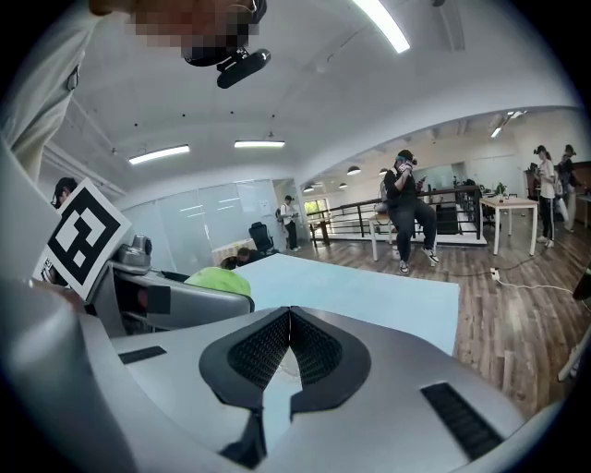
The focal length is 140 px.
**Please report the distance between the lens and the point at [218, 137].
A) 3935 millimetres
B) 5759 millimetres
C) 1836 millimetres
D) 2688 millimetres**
D

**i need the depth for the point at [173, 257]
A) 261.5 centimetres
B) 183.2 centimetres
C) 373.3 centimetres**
A

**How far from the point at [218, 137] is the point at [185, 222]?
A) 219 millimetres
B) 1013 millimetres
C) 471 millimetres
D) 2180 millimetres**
D

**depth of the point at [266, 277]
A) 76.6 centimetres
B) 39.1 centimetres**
A

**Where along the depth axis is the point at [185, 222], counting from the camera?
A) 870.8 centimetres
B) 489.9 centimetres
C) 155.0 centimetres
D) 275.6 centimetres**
D

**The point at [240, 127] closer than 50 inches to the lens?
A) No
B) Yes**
A

